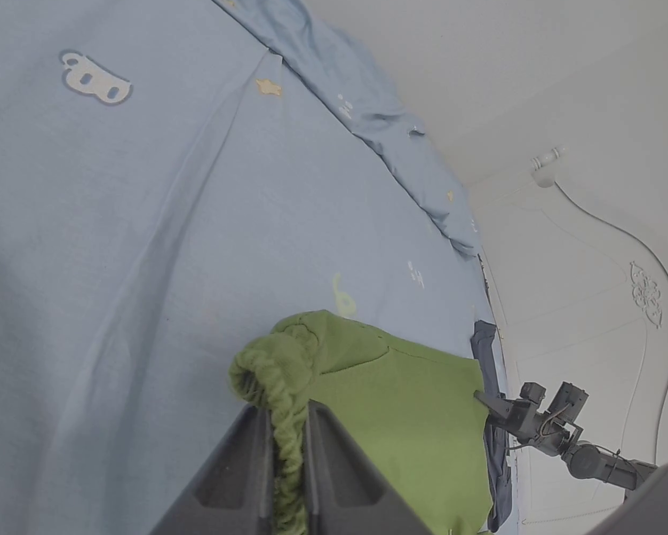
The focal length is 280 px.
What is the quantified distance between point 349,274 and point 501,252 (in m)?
1.071

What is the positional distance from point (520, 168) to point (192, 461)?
4.937ft

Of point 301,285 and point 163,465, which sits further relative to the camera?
point 301,285

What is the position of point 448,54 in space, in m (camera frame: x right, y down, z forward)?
(0.620, -1.058, 1.152)

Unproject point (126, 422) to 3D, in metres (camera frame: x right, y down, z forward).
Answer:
(-0.071, 0.056, 0.073)

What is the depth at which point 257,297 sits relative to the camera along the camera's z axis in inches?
5.88

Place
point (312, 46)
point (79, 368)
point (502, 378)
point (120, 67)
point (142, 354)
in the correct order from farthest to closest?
1. point (502, 378)
2. point (312, 46)
3. point (120, 67)
4. point (142, 354)
5. point (79, 368)

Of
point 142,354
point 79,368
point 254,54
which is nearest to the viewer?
point 79,368

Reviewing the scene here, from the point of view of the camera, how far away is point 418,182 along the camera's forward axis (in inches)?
22.07

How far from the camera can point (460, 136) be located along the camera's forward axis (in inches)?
61.81

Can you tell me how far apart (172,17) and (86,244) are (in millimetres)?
249

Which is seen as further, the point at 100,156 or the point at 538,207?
the point at 538,207

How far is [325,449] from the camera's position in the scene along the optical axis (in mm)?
69

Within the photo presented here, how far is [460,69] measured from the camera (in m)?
1.217

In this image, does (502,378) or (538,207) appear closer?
(502,378)

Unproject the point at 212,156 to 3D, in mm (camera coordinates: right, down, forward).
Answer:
(-76, -71, 157)

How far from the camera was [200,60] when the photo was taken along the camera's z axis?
0.182 meters

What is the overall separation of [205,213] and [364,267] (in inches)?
6.50

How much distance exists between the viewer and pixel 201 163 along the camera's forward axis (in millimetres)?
147

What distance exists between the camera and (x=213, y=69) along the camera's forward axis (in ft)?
0.629

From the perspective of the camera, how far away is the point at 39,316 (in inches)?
2.38

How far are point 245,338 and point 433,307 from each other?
1.086ft

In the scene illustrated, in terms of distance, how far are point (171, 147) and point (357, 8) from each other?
140.6 cm
